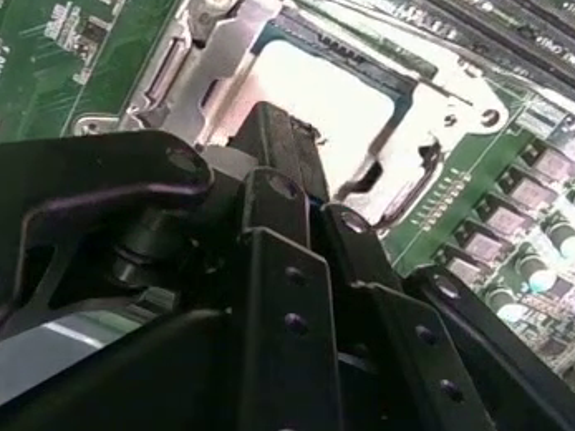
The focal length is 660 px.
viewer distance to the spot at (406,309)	10.2 cm
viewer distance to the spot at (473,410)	8.7 cm
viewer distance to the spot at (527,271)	20.9 cm
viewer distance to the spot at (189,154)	11.6 cm
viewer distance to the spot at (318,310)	8.9 cm
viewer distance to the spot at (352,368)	9.5 cm
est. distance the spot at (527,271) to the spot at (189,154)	13.3 cm
